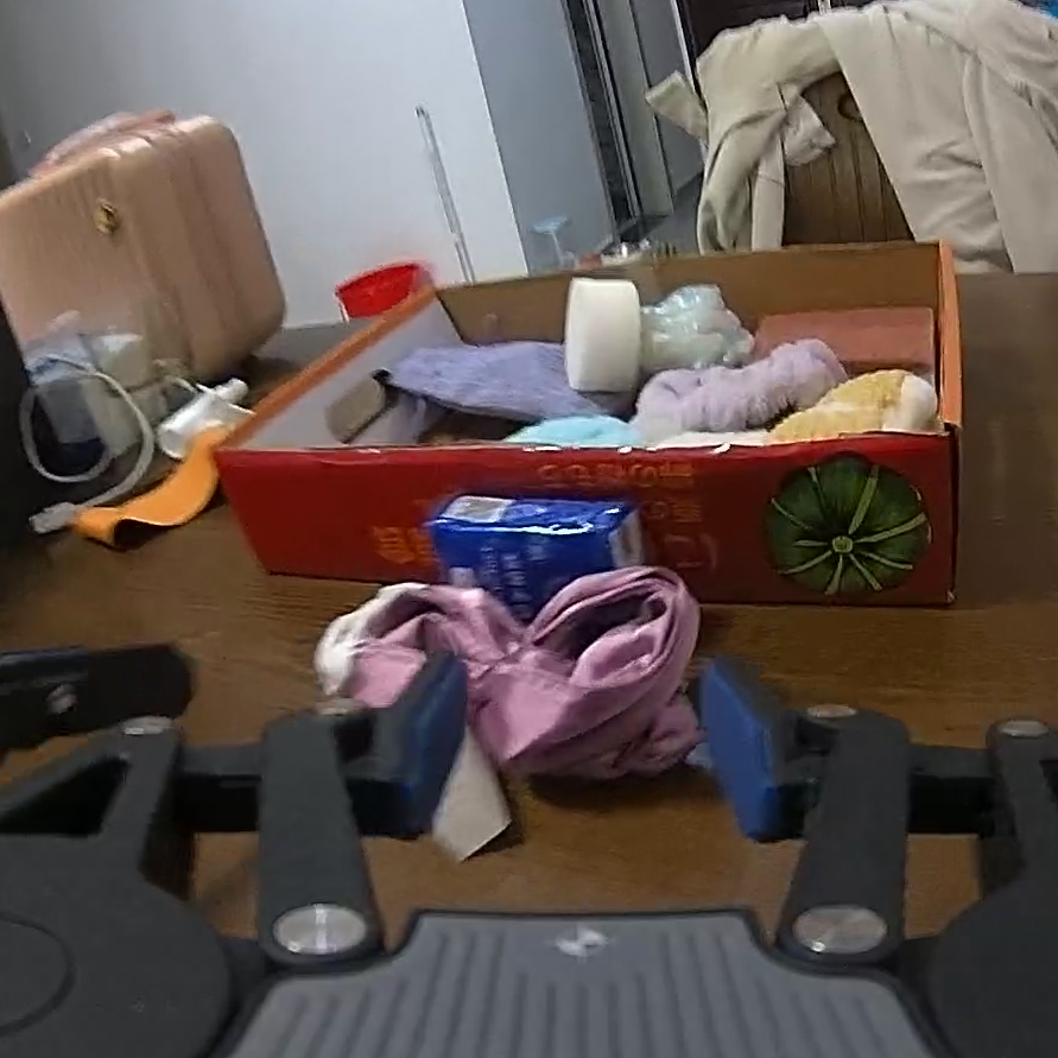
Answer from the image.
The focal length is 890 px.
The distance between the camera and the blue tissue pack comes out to 31 cm.
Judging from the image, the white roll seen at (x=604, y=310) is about 6 cm long.
